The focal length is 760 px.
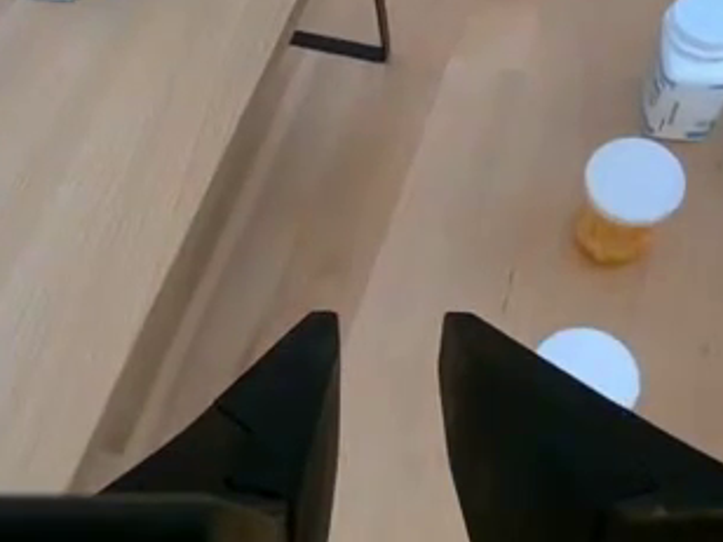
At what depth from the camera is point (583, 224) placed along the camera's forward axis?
0.409m

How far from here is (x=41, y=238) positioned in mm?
290

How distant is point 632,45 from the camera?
1.553 feet

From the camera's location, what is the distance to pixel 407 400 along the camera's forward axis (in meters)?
0.405

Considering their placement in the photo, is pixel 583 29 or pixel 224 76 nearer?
pixel 224 76

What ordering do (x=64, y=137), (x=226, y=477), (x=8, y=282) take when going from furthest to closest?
1. (x=64, y=137)
2. (x=8, y=282)
3. (x=226, y=477)

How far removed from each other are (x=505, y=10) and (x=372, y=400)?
26.9 centimetres

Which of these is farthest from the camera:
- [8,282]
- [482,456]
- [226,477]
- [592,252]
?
[592,252]

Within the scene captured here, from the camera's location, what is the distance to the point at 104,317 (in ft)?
0.904

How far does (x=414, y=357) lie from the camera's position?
414 millimetres

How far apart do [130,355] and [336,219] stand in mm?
201

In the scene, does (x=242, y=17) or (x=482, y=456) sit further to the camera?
(x=242, y=17)

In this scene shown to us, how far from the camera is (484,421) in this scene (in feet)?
0.295

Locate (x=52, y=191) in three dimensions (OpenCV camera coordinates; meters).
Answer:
(-0.125, -0.032, 0.298)

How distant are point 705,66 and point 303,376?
366 millimetres

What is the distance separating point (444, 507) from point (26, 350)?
0.705 feet

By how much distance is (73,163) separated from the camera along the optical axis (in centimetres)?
30.2

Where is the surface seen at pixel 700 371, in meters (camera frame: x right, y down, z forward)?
(0.170, 0.050, 0.396)

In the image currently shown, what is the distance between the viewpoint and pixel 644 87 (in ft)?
1.481

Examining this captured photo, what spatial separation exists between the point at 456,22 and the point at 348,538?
32.2 cm

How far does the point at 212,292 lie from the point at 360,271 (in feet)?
0.284

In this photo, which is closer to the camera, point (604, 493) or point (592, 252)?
point (604, 493)

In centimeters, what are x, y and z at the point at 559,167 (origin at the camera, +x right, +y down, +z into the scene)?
(11.4, -6.1, 44.7)
